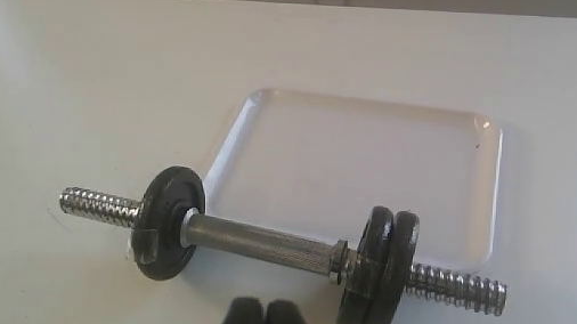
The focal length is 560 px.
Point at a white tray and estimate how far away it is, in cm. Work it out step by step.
Location: (303, 164)
Opposite edges: (226, 139), (495, 198)
Apparent size = sqrt((495 - 226)^2 + (198 - 139)^2) = 275 px
Actual size: about 25.8 cm
Depth = focal length * actual size / apparent size = 560 * 25.8 / 275 = 52.5 cm
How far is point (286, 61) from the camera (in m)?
0.657
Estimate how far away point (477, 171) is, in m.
0.508
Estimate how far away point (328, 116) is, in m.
0.582
